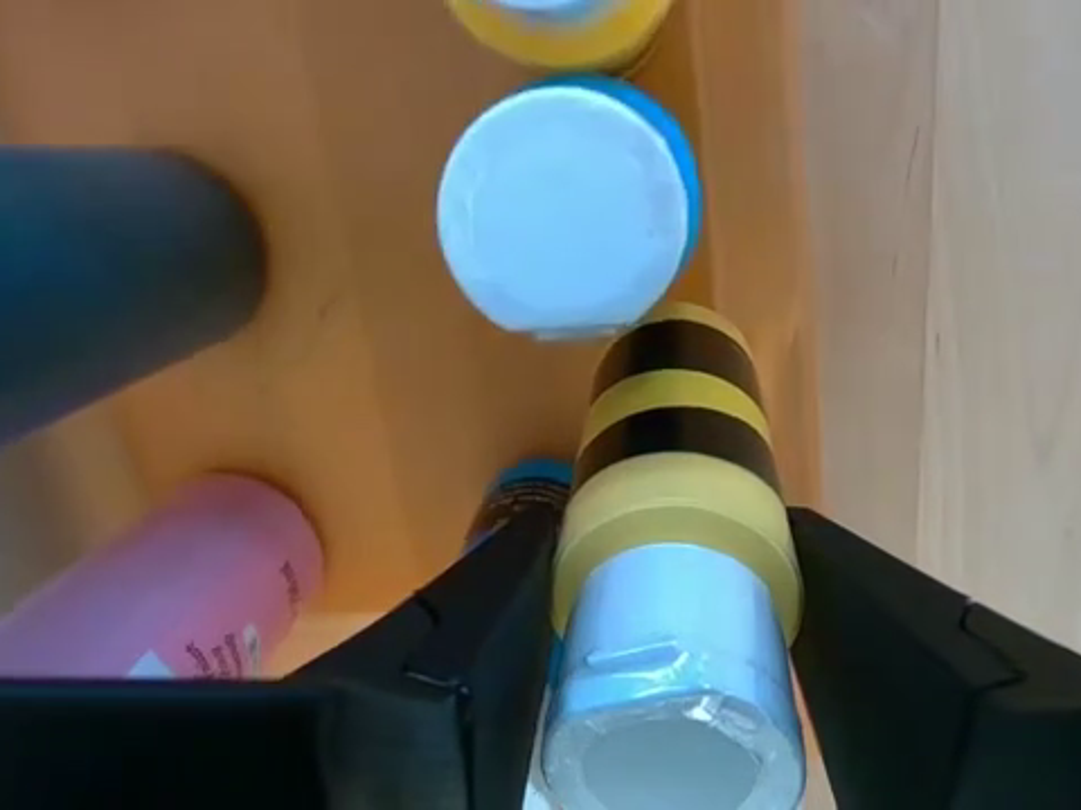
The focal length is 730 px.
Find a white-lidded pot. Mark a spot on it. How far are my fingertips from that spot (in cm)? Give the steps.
Where the fingertips would meet: at (664, 539), depth ≈ 11.0 cm
White-lidded pot: at (561, 208), depth ≈ 7.5 cm
Ahead = object depth - fingertip depth = 7.5 - 11.0 = -3.5 cm
Right of the fingertips ≈ -1.4 cm
Down from the fingertips ≈ -4.0 cm
Total distance = √(ahead² + right² + down²) = √((-3.5)² + (-1.4)² + (-4.0)²) = 5.5 cm
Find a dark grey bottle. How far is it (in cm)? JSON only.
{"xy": [25, 293], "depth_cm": 11.6}
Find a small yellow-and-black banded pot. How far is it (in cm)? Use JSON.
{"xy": [674, 487], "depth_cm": 8.7}
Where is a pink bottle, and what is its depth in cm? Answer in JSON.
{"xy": [163, 606], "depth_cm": 15.6}
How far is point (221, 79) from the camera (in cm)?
16.7
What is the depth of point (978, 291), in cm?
17.5
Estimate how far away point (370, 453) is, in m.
0.198
